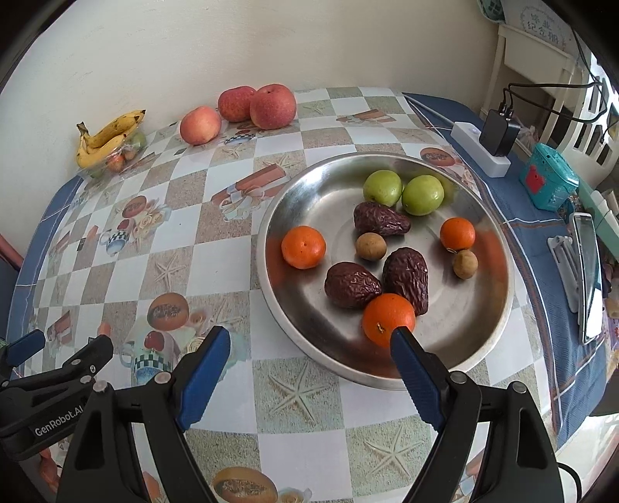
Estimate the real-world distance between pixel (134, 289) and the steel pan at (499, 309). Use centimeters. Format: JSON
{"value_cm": 35.7}
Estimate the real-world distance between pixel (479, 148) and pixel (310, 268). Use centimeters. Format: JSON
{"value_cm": 31.6}
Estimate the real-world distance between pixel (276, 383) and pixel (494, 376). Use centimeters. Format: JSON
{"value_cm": 19.0}
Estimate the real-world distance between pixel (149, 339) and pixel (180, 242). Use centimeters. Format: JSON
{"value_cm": 11.2}
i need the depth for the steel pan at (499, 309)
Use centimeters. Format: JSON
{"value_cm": 14.5}
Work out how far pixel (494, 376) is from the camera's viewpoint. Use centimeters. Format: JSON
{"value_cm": 14.3}
